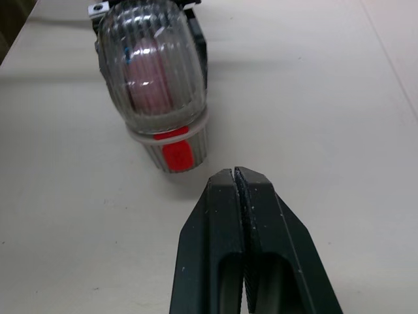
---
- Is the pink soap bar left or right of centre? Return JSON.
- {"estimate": "left"}
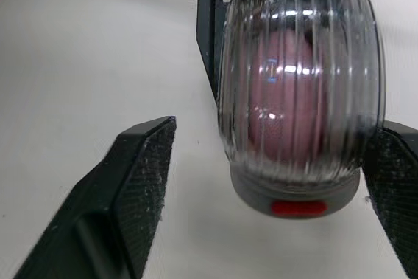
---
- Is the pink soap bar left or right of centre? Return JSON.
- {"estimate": "right"}
